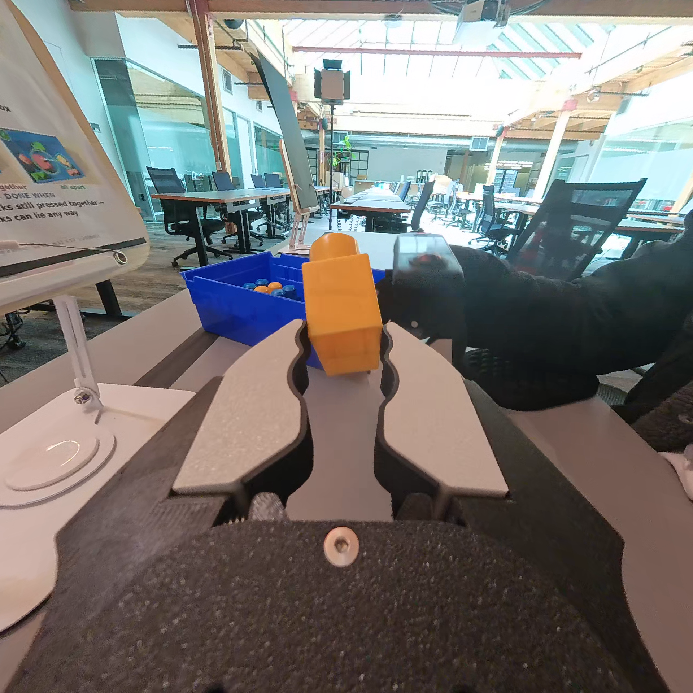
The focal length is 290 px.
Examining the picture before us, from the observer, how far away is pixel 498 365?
16.07 inches

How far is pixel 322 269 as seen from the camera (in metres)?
0.13

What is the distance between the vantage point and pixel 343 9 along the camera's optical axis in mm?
3637

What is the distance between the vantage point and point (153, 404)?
0.34m

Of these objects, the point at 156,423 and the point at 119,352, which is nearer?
the point at 156,423

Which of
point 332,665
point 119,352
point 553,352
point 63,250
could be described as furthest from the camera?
point 119,352

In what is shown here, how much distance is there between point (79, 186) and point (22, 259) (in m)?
0.09

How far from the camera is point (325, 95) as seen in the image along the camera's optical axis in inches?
102.70

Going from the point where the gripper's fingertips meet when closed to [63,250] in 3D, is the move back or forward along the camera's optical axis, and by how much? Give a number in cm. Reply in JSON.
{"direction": "forward", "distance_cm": 8.8}

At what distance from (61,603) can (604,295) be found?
48.3cm

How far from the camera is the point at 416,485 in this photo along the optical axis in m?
0.07

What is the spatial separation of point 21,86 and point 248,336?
12.38 inches

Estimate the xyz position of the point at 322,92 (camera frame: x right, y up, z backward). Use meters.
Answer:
(-0.215, 2.273, -2.606)

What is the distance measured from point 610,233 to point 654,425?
78.2 centimetres

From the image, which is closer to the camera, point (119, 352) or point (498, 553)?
point (498, 553)

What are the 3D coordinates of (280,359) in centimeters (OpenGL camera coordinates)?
(-2.2, -0.4, -10.0)

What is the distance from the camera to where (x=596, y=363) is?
0.37 m

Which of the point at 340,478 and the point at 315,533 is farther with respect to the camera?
the point at 340,478

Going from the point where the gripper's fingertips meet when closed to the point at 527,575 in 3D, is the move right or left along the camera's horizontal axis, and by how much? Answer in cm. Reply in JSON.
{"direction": "right", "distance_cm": 3.0}

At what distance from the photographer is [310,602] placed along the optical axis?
1.69 inches

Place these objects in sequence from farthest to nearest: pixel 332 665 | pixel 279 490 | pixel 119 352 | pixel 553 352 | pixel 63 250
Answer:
1. pixel 119 352
2. pixel 553 352
3. pixel 63 250
4. pixel 279 490
5. pixel 332 665

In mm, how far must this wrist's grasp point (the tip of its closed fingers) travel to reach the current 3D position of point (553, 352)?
343

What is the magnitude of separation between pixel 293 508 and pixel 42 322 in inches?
108.69

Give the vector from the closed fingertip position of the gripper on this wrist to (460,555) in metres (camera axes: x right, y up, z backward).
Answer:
(0.020, -0.044, 0.095)

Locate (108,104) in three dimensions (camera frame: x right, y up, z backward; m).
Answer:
(-3.807, 3.871, -4.657)

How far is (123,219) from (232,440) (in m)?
0.33

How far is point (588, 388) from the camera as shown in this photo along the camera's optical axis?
1.260 feet
